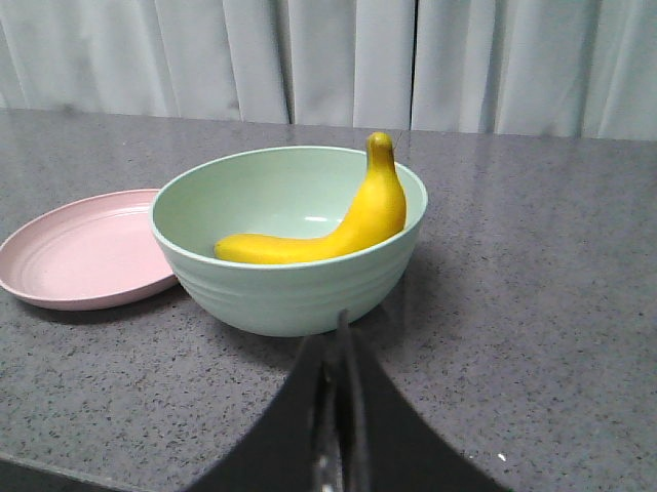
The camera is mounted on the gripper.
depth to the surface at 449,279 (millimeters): 432
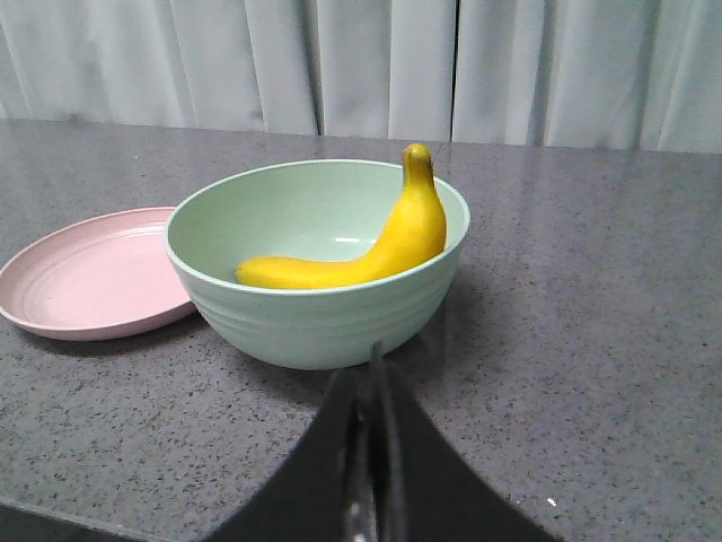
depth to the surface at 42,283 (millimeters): 473
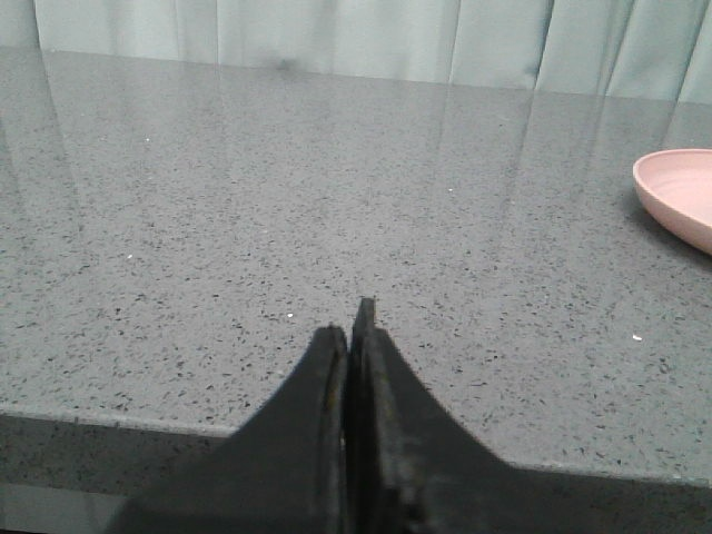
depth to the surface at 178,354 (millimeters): 222
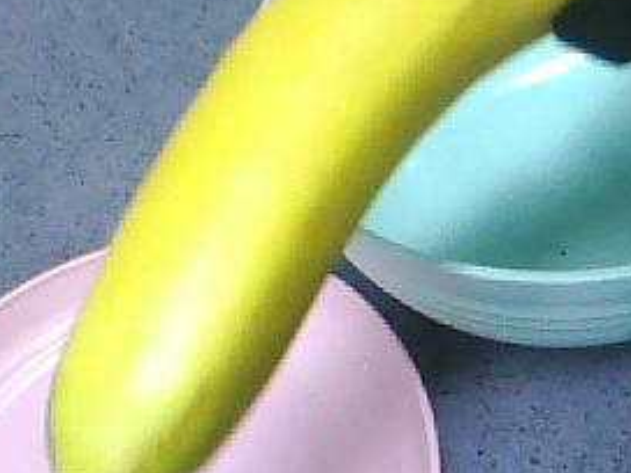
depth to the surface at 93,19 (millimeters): 559
